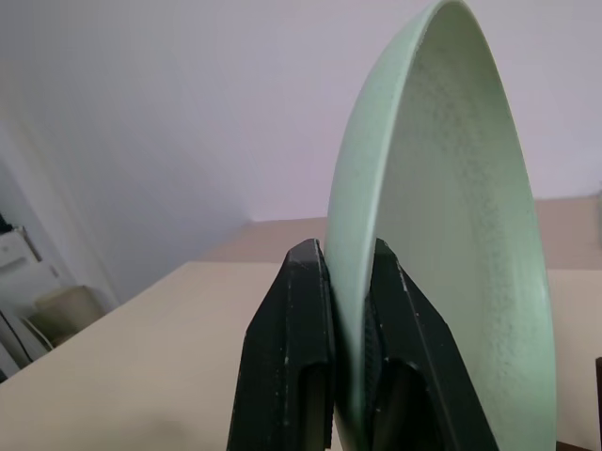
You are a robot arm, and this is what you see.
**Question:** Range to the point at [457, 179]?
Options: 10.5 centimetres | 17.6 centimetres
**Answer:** 17.6 centimetres

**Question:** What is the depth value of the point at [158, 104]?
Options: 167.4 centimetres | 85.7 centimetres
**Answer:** 85.7 centimetres

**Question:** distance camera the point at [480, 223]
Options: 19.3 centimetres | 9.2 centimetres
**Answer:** 19.3 centimetres

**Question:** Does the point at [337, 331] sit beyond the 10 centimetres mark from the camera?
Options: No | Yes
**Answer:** No

